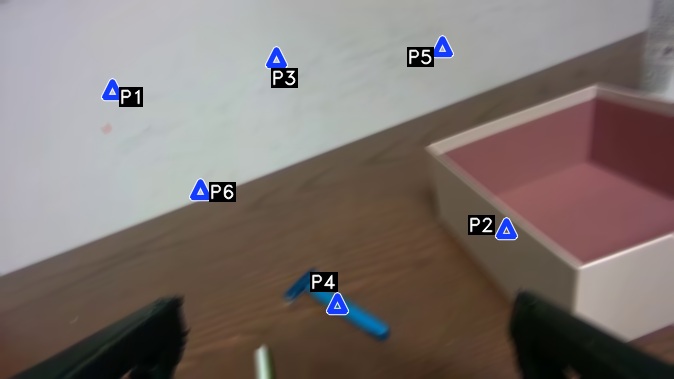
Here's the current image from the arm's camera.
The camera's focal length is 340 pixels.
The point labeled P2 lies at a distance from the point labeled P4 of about 6 inches.
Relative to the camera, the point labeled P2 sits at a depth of 10 inches.
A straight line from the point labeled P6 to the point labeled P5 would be 20 inches long.
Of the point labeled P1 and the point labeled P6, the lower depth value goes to the point labeled P1.
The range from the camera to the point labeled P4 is 12 inches.
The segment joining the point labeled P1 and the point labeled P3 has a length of 10 inches.
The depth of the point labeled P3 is 21 inches.
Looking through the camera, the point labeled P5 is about 24 inches away.
